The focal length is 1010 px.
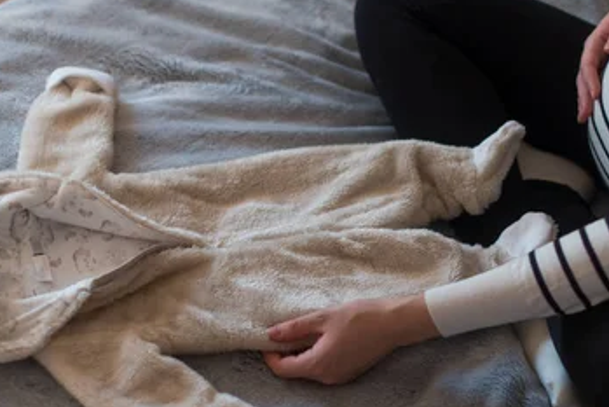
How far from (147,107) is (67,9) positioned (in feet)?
0.68

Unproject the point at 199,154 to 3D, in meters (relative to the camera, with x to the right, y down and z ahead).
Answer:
(-0.11, -0.05, 1.10)

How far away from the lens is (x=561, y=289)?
33.9 inches

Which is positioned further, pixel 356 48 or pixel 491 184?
pixel 356 48

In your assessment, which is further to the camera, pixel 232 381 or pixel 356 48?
pixel 356 48

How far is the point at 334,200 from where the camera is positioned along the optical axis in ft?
3.40

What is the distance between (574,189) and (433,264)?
230 millimetres

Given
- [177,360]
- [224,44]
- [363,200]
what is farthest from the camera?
[224,44]

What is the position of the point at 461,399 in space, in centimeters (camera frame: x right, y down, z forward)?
(14, 18, 92)

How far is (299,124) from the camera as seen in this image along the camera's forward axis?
3.81 ft

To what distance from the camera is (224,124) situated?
1137 mm

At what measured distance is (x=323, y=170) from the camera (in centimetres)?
107

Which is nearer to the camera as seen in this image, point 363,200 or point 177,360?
point 177,360

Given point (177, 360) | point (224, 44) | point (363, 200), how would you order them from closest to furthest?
point (177, 360) < point (363, 200) < point (224, 44)

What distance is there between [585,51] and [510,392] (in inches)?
15.3

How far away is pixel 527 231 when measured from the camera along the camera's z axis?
999 mm

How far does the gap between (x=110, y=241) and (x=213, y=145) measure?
0.67 feet

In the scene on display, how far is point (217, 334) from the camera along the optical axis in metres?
0.91

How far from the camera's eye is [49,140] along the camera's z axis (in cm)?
105

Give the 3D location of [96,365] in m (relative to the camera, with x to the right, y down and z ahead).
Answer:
(-0.18, 0.14, 0.88)

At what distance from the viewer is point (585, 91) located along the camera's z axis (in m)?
1.07

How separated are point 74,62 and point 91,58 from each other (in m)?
0.02

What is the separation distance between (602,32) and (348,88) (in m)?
0.31
